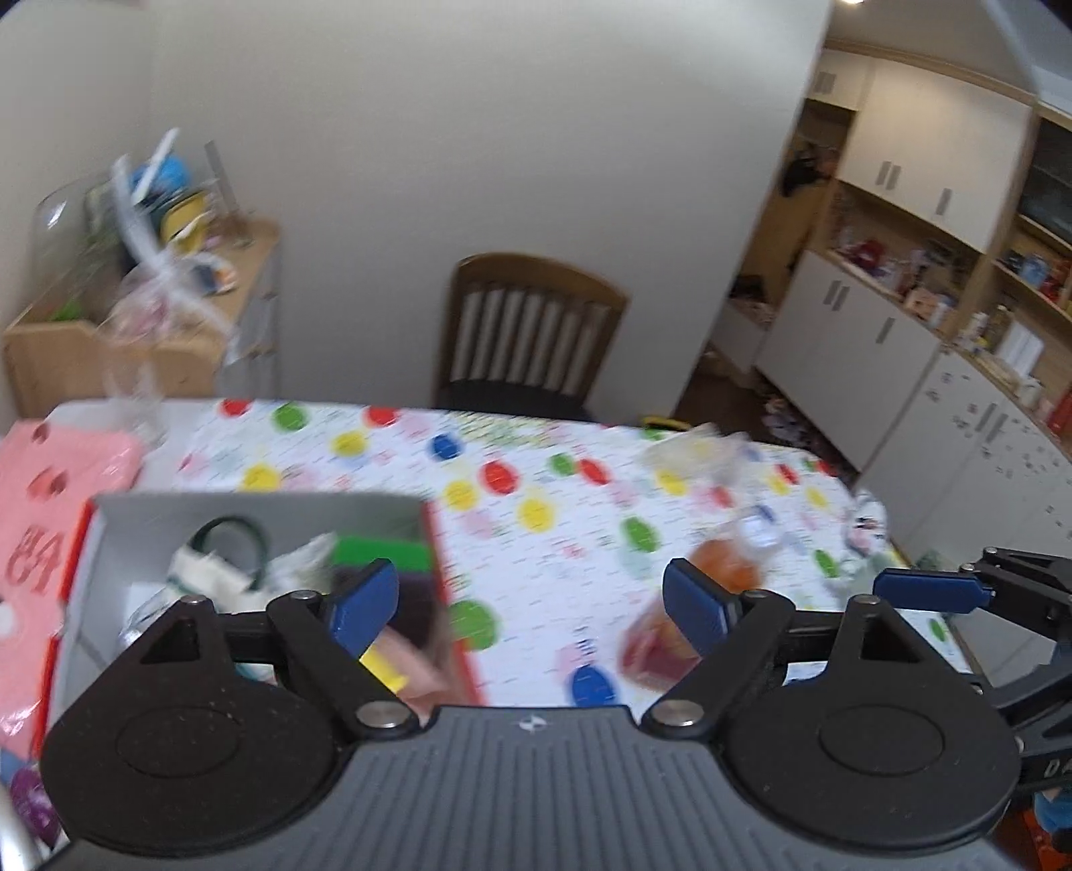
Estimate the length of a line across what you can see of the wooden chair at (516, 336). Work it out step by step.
Actual size ~ 42.8 cm
Edges: (443, 325), (607, 350)
Size in pixels = sqrt((607 - 443)**2 + (350 - 325)**2) = 166 px
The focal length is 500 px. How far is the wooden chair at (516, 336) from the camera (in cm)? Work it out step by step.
Depth = focal length * actual size / size in pixels = 500 * 42.8 / 166 = 128.9 cm
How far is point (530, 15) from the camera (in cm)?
76.7
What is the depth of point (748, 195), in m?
1.190
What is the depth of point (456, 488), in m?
0.524
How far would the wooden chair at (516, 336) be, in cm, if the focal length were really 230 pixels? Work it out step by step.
Depth = focal length * actual size / size in pixels = 230 * 42.8 / 166 = 59.3 cm
